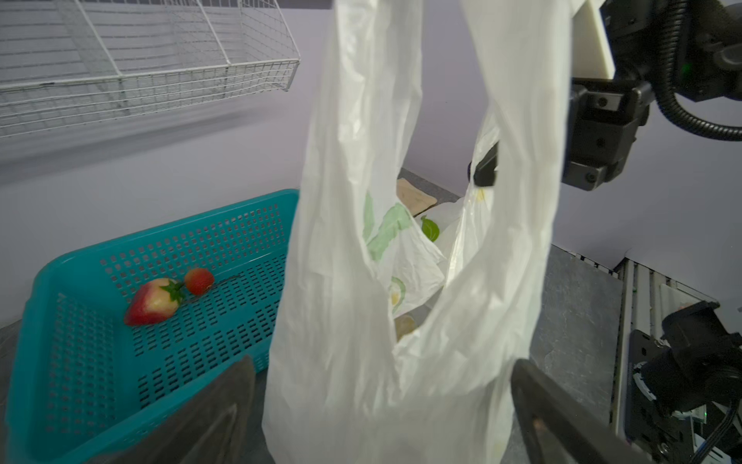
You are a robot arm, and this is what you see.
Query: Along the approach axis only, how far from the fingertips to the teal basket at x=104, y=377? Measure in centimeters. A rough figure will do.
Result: Looking down the gripper's axis, the fingertips are behind the teal basket at x=104, y=377 by 15 centimeters.
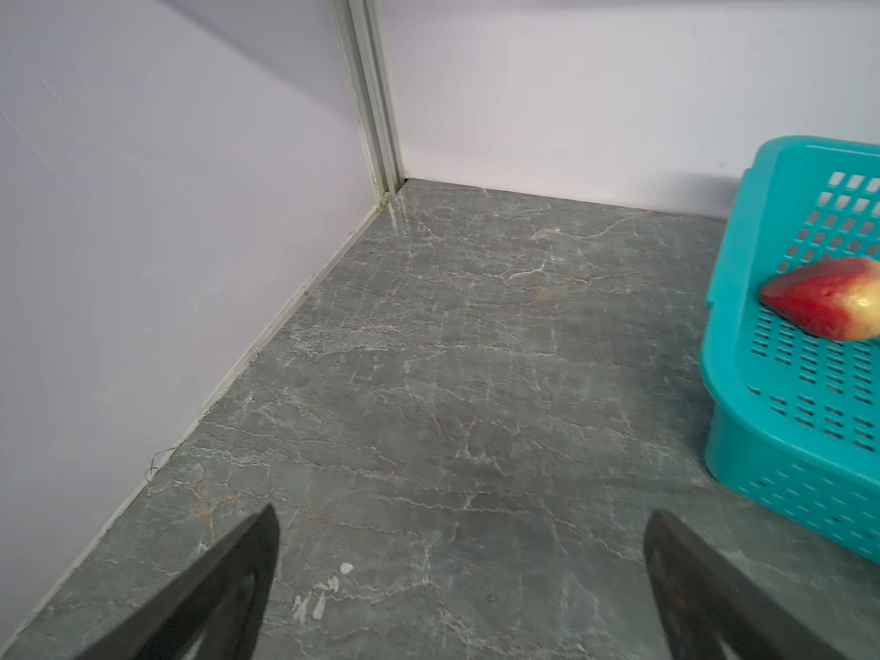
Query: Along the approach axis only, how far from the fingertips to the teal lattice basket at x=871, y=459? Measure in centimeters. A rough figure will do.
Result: Looking down the gripper's axis, the fingertips are behind the teal lattice basket at x=871, y=459 by 4 centimeters.
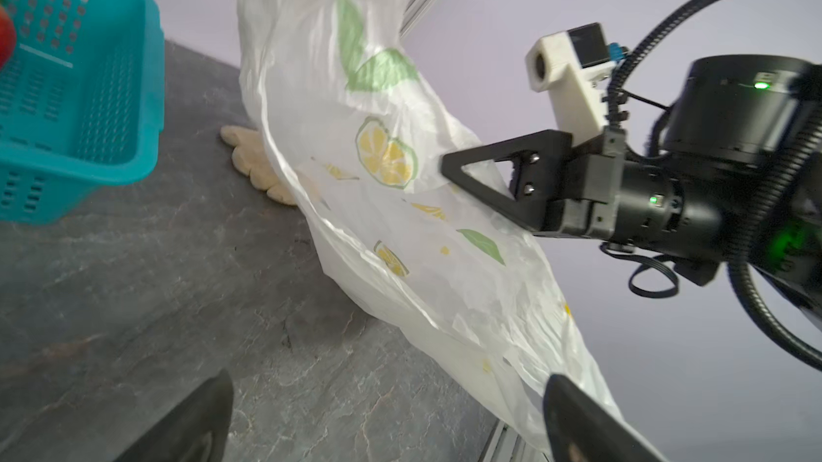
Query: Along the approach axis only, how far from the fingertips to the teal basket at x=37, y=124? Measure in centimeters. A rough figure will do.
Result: Looking down the gripper's axis, the fingertips are behind the teal basket at x=37, y=124 by 24 centimeters.
